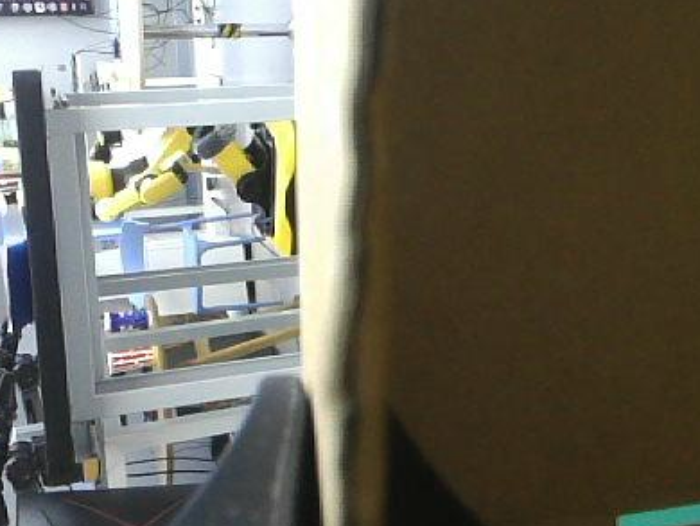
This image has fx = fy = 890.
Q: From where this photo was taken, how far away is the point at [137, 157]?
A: about 353 centimetres
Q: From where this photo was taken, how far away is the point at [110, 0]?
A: about 553 centimetres
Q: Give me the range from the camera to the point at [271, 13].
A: about 403 centimetres
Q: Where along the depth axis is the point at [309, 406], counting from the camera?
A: about 11 centimetres
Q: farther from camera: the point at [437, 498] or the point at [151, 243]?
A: the point at [151, 243]
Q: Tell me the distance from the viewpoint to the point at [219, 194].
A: about 502 centimetres
